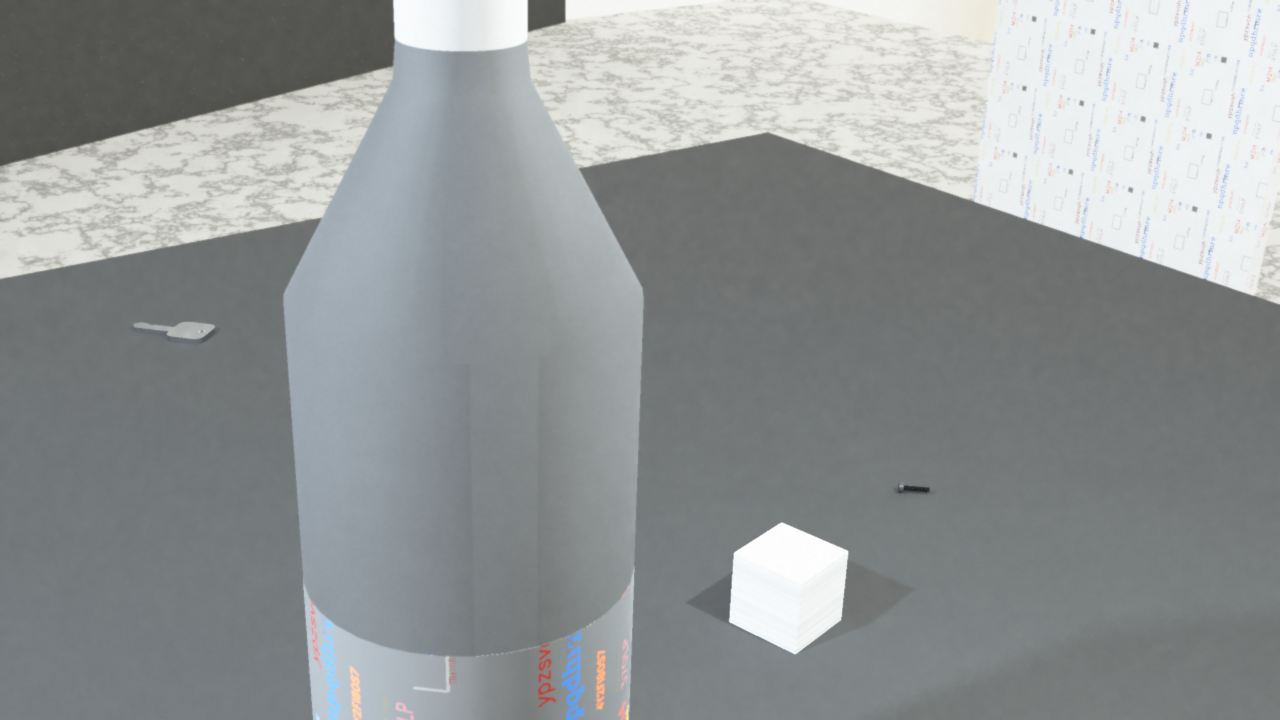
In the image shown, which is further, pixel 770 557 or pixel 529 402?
pixel 770 557

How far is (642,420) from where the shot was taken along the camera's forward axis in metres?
0.822

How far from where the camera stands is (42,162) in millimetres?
3995

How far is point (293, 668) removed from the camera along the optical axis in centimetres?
60.3

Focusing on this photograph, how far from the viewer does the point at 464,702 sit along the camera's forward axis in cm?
36.0

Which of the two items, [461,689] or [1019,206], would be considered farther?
[1019,206]

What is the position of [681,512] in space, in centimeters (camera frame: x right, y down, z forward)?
(2.1, 7.6, 73.0)

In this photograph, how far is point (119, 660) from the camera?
604 millimetres

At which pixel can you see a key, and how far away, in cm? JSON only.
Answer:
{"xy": [180, 331], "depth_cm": 90.5}

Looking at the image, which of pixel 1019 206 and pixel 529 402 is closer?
pixel 529 402

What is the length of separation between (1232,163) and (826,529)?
1586 mm

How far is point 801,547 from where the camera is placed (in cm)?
63.6

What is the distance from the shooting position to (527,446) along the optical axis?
0.336m

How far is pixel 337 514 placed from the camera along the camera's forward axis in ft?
1.147

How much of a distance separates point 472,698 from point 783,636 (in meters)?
0.287

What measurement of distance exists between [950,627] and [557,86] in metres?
4.467

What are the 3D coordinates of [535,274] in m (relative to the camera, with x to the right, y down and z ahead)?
(-0.023, -0.019, 0.329)

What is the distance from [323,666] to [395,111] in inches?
5.68
